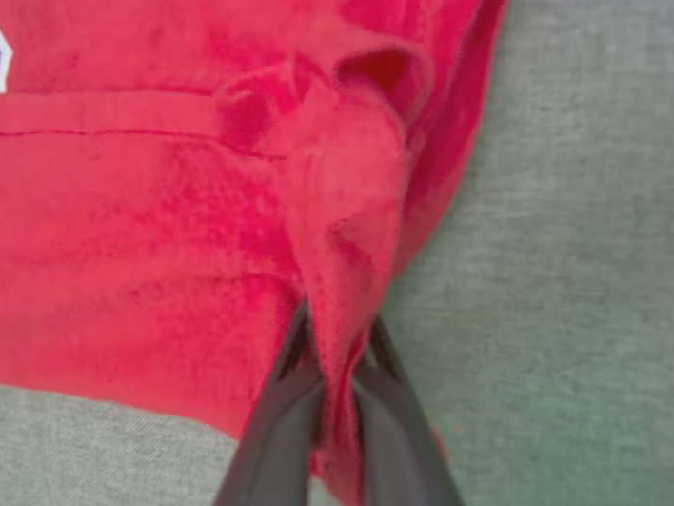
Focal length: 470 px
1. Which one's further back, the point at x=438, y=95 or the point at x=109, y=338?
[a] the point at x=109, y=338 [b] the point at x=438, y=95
a
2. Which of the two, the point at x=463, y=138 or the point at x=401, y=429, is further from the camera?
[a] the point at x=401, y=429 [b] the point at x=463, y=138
b
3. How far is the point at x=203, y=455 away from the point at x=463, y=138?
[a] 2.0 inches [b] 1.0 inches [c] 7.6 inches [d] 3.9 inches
d
